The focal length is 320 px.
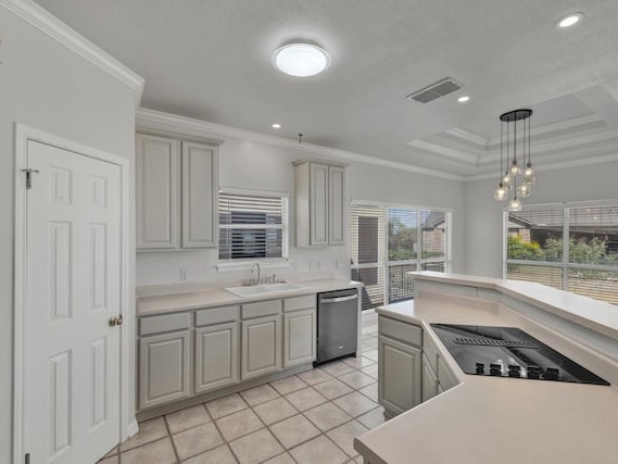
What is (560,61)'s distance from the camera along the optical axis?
2.12 m

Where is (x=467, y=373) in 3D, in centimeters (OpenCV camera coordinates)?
(73, 65, 143)

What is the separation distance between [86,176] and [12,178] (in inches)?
16.7

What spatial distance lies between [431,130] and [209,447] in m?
3.76

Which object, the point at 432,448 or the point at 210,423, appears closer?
the point at 432,448

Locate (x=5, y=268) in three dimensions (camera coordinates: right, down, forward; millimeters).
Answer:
(-1547, 189, 1661)

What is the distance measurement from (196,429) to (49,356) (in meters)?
1.23

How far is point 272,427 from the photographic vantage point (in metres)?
2.55

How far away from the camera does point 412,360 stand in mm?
2311

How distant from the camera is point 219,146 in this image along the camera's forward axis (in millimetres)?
3443

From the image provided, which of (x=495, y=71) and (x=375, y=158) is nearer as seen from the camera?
(x=495, y=71)

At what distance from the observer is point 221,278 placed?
11.8 feet

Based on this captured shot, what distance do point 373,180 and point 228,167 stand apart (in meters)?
2.38

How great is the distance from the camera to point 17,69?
1713 millimetres

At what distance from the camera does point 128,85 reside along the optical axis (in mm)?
2434

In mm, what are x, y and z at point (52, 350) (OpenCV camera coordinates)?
(-1502, 696, 1899)

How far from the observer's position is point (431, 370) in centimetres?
200

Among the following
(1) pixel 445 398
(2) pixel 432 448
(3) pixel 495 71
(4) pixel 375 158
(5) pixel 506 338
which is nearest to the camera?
(2) pixel 432 448

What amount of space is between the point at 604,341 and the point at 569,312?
0.69ft

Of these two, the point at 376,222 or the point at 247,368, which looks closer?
the point at 247,368

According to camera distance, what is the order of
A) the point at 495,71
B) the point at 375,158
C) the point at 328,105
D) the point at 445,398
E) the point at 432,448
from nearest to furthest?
the point at 432,448 → the point at 445,398 → the point at 495,71 → the point at 328,105 → the point at 375,158

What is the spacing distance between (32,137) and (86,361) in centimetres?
140

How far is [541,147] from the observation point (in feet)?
14.8
